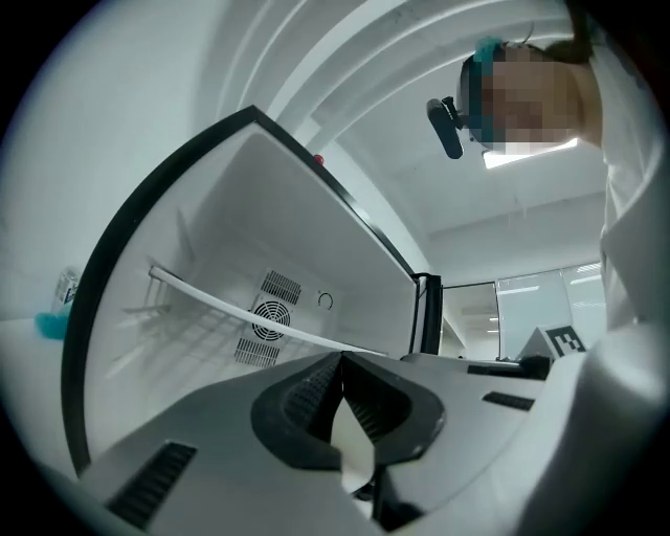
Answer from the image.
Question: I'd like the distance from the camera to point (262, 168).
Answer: 14.2 cm

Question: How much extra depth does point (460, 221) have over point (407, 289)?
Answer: 201.7 cm

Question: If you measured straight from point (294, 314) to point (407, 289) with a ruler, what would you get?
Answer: 24.4 cm

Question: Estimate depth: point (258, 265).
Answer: 27.9 cm

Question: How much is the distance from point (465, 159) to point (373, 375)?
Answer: 258.1 cm

